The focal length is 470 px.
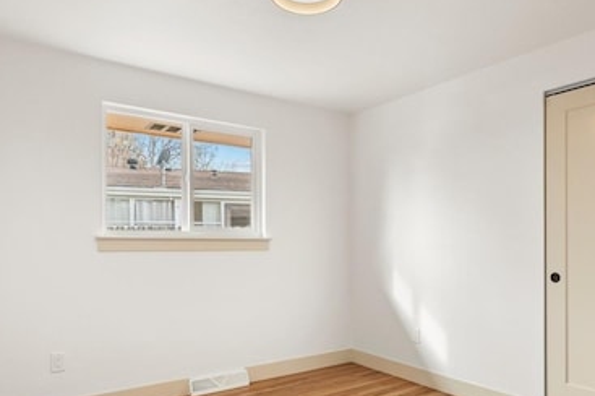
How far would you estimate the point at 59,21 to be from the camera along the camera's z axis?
3.08 m

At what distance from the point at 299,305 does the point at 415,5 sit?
9.11 ft

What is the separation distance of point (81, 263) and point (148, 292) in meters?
0.50

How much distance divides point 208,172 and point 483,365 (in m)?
2.73

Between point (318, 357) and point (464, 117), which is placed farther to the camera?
point (318, 357)

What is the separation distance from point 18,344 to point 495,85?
3.71 metres

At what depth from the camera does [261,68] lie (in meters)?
3.68

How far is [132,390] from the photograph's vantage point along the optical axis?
348cm

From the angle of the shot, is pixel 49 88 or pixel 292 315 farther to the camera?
pixel 292 315

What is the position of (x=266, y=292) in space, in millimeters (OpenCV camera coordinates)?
(-259, 864, 4199)

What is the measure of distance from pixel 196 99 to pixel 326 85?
107 centimetres

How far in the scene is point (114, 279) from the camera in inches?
139

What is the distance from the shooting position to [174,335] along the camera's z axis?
12.2ft

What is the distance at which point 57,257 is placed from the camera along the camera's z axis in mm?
3364

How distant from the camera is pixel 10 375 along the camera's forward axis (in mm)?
3123

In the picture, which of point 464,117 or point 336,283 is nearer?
point 464,117

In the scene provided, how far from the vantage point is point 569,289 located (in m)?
2.79

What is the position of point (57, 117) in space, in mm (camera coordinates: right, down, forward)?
(-1608, -525, 3474)

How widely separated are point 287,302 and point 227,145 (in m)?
1.52

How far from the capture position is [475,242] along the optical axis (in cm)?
340

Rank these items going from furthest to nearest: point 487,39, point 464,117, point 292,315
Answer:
1. point 292,315
2. point 464,117
3. point 487,39

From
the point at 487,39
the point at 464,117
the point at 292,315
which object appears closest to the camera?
the point at 487,39

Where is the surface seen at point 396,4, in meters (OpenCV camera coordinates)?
(0.56, -1.06, 2.65)
